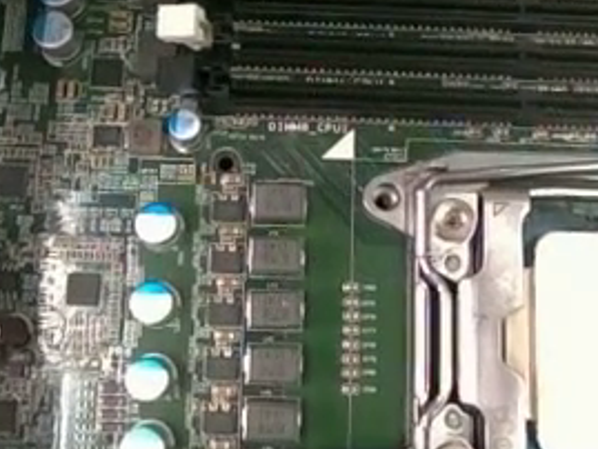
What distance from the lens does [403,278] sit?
0.178m

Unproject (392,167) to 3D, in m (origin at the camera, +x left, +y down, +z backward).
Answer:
(-0.019, -0.012, -0.181)

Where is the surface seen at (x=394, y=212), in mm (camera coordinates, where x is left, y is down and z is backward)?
(-19, -3, -178)

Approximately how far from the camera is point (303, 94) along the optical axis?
18.0 centimetres

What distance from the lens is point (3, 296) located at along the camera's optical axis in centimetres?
17.7

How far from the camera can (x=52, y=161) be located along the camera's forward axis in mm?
180

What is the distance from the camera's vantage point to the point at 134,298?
168mm

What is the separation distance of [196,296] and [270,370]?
2.1cm

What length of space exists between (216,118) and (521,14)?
0.223 feet

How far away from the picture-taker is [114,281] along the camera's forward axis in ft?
0.582

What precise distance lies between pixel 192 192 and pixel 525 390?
0.249 ft

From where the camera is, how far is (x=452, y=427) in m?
0.172

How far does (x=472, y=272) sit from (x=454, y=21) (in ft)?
0.173

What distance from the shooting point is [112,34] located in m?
0.183

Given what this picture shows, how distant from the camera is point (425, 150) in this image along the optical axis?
7.14 inches

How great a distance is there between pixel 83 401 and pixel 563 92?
0.116 m

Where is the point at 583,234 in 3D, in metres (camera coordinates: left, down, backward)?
(-0.056, 0.002, -0.172)

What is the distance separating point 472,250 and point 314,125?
0.041 m
